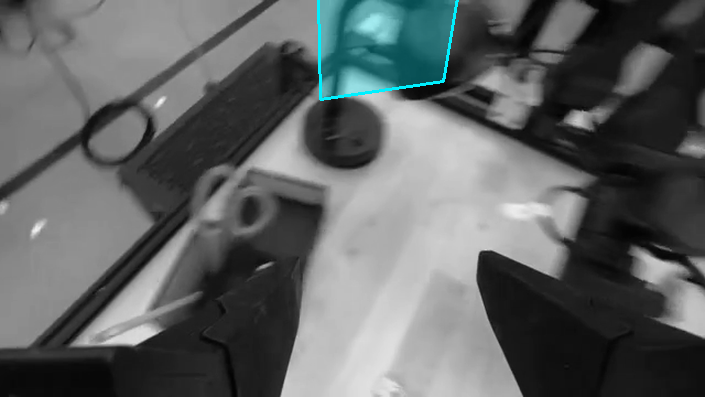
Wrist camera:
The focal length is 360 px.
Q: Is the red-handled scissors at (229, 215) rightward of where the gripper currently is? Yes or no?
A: No
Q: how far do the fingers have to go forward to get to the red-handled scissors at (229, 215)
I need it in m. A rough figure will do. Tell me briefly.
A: 0.23 meters along the approach axis.
